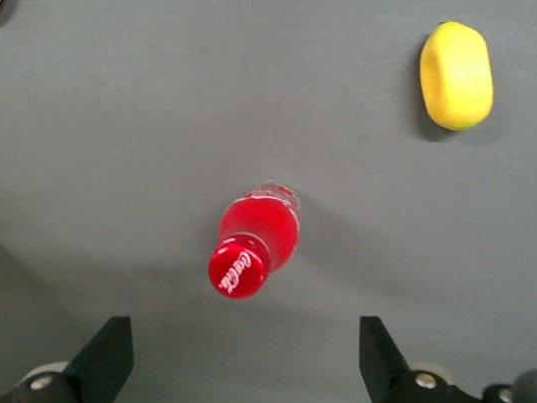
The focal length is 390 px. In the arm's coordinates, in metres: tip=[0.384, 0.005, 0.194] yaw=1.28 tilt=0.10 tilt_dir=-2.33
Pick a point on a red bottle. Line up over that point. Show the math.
Red bottle: at (259, 223)
Where the gripper would land: (276, 230)
Error right in the image: about 0.001 m
Error up in the image: about 0.032 m
Image right, in the arm's axes = (cos(yaw), sin(yaw)) = (cos(1.28), sin(1.28)) = (0.287, 0.958)
Image up, in the arm's axes = (-sin(yaw), cos(yaw)) = (-0.958, 0.287)
Move = error right * image right + error up * image up = 0.001 * (0.287, 0.958) + 0.032 * (-0.958, 0.287) = (-0.030, 0.010) m
Goal = tip + move = (0.384, 0.005) + (-0.030, 0.010) = (0.354, 0.015) m
Distance to move = sqrt((-0.030)^2 + 0.010^2) = 0.032 m
Lined up to begin with (within 0.02 m)? 0.032 >= 0.02, so no
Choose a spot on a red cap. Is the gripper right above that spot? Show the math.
Red cap: at (237, 263)
Where the gripper would land: (276, 230)
Error right in the image: about -0.004 m
Error up in the image: about 0.021 m (measured parallel to the ground, though from here the point appears below the landing spot)
Image right, in the arm's axes = (cos(yaw), sin(yaw)) = (cos(1.28), sin(1.28)) = (0.287, 0.958)
Image up, in the arm's axes = (-sin(yaw), cos(yaw)) = (-0.958, 0.287)
Move = error right * image right + error up * image up = -0.004 * (0.287, 0.958) + 0.021 * (-0.958, 0.287) = (-0.021, 0.002) m
Goal = tip + move = (0.384, 0.005) + (-0.021, 0.002) = (0.363, 0.007) m
Distance to move = sqrt((-0.021)^2 + 0.002^2) = 0.021 m
Lined up (within 0.02 m)? 0.021 >= 0.02, so no
